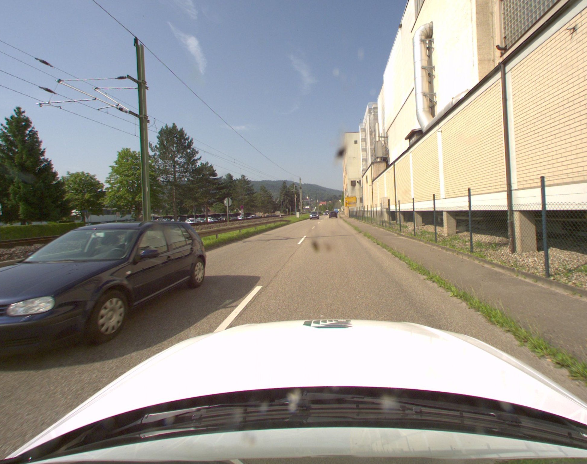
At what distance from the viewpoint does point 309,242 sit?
1452cm

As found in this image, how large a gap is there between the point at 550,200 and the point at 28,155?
43.9m

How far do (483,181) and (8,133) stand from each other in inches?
1710

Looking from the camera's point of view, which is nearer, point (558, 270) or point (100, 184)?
point (558, 270)

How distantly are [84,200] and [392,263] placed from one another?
1846 inches

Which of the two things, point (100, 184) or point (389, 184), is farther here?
point (100, 184)

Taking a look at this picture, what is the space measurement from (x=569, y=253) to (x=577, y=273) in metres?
1.83

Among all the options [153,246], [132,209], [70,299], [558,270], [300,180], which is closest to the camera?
[70,299]

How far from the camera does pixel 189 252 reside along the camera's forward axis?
596 centimetres

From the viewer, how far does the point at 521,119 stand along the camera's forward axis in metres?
6.26

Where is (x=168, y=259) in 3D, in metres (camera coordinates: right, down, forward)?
(-2.08, 0.44, 5.27)

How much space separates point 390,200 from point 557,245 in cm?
1798

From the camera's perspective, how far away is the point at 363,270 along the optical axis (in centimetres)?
737

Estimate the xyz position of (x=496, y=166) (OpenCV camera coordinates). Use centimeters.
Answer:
(571, -179, 747)

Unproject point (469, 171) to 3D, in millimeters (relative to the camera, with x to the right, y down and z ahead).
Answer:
(6009, -2019, 9163)

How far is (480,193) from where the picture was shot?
8.58 m

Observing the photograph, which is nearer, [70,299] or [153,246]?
[70,299]

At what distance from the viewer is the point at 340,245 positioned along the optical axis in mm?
12842

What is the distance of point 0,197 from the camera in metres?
32.9

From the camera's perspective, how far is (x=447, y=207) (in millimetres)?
11441

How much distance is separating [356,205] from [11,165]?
156ft

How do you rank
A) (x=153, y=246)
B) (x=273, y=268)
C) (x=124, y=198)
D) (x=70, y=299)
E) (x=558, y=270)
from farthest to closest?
(x=124, y=198), (x=273, y=268), (x=153, y=246), (x=558, y=270), (x=70, y=299)

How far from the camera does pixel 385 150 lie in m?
36.4
